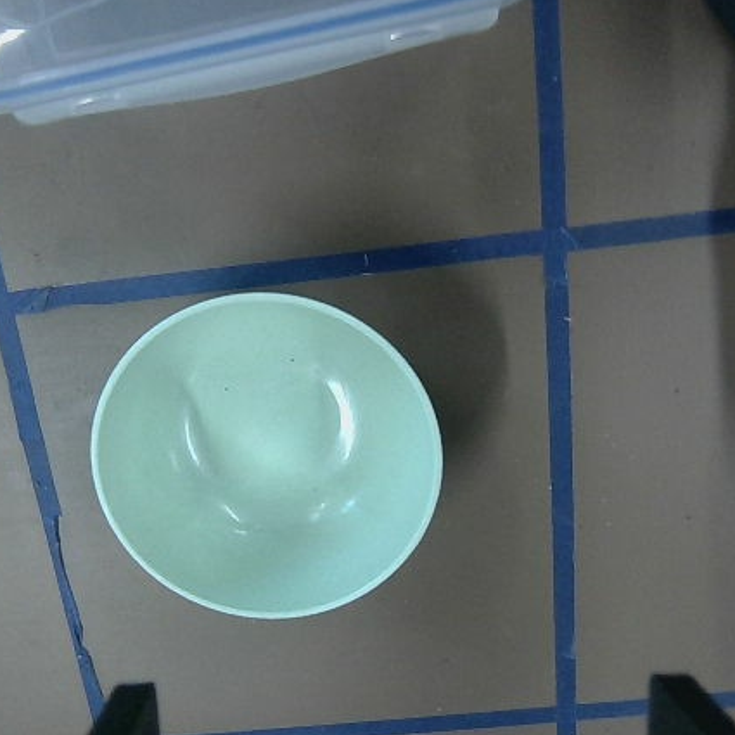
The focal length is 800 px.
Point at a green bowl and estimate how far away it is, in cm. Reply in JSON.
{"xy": [268, 450], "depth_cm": 36.7}
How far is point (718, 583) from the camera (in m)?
0.386
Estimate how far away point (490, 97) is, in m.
0.318
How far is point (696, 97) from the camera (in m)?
0.315
